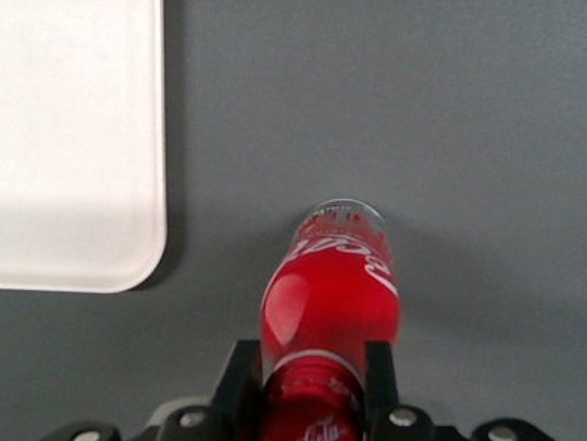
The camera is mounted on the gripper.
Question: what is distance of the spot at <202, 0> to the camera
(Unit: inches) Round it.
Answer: About 12 in.

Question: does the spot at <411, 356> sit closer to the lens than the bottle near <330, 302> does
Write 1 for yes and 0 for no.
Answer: 0

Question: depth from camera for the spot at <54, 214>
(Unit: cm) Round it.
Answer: About 33 cm.

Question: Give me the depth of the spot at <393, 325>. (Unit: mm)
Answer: About 204 mm.

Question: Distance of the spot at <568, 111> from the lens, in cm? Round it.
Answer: About 29 cm.

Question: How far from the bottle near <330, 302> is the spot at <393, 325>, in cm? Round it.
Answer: About 3 cm.

